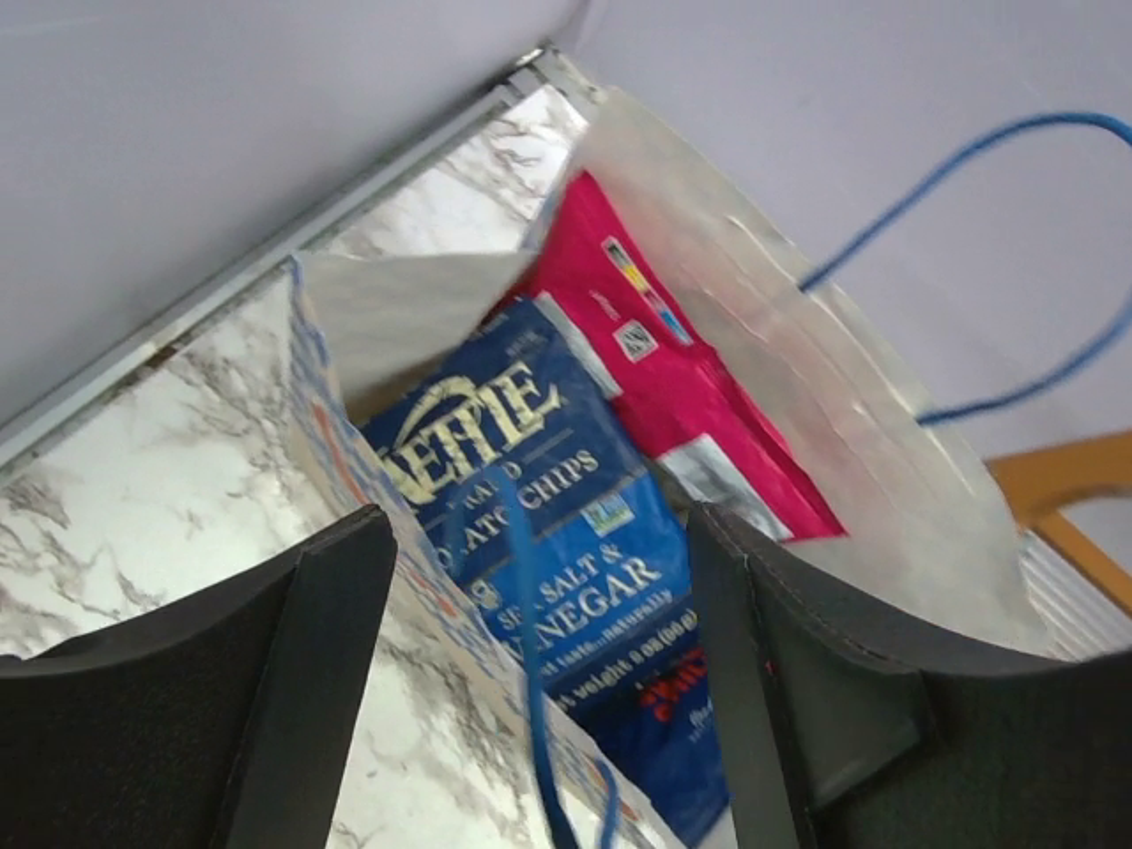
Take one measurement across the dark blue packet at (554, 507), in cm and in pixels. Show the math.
Real size ≈ 10.6 cm
Edge pixels: (460, 567), (638, 455)
Size in pixels = √((638 - 460)² + (567 - 455)²) = 210 px
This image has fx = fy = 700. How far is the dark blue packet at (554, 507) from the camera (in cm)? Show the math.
Distance from the camera = focal length × real size / size in pixels = 700 × 10.6 / 210 = 35.3 cm
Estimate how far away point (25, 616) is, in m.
0.386
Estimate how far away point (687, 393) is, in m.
0.308
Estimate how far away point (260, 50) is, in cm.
34.0
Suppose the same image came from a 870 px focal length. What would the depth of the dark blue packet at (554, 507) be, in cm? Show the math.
Distance from the camera = focal length × real size / size in pixels = 870 × 10.6 / 210 = 43.9 cm
